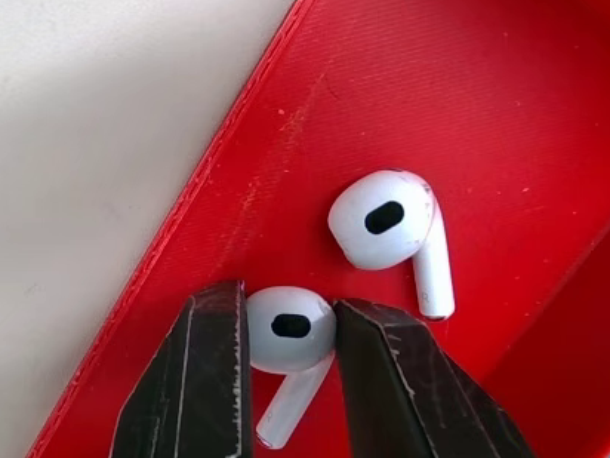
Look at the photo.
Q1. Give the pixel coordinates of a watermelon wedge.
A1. I don't see any watermelon wedge in this image.

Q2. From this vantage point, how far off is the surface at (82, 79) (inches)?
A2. 3.5 in

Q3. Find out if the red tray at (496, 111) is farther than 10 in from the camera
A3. nope

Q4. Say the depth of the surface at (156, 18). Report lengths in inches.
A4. 3.5 in

